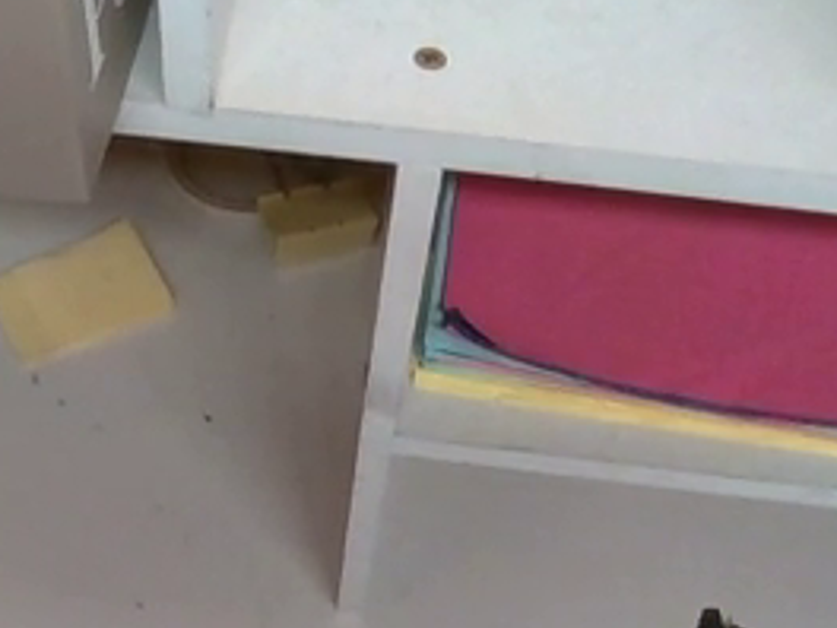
What's the real length of the yellow note at (93,293), longest dimension?
A) 0.7 inches
B) 1.4 inches
C) 6.1 inches
D) 3.0 inches
=> D) 3.0 inches
